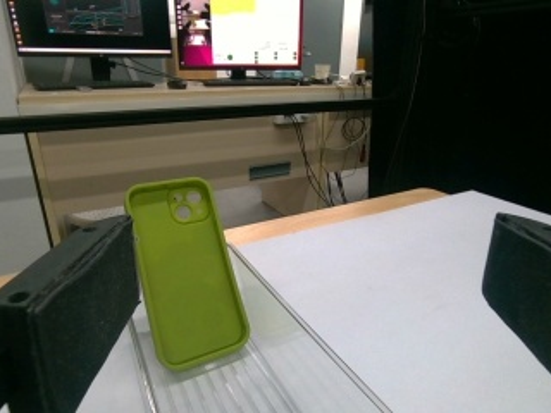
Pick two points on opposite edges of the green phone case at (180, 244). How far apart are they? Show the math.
True size ≈ 15.2 cm
Edge pixels: (166, 182), (207, 359)
Size in pixels = √((207 − 166)² + (359 − 182)²) = 182 px
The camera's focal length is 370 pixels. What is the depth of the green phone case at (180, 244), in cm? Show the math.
Distance = focal length × true size / size in pixels = 370 × 15.2 / 182 = 30.9 cm
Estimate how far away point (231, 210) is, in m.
2.234
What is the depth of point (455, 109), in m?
1.493
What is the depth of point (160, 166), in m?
1.457
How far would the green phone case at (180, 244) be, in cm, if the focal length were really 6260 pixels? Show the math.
Distance = focal length × true size / size in pixels = 6260 × 15.2 / 182 = 522.8 cm
